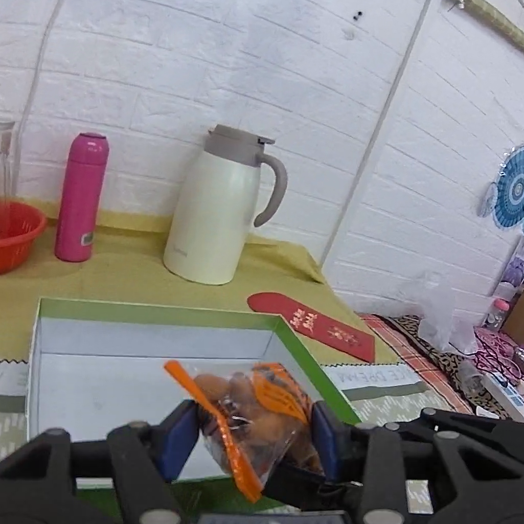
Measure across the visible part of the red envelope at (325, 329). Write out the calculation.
Real size ~ 22.7 cm
Opposite edges: (251, 295), (374, 351)
Apparent size = sqrt((374 - 251)**2 + (351 - 295)**2) = 135 px
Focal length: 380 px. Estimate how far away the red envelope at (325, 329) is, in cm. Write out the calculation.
Distance from the camera = focal length * real size / apparent size = 380 * 22.7 / 135 = 63.9 cm
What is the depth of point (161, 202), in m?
0.638
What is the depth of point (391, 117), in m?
0.717
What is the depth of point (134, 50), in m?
0.466
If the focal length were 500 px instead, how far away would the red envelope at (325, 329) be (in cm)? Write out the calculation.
Distance from the camera = focal length * real size / apparent size = 500 * 22.7 / 135 = 84.1 cm
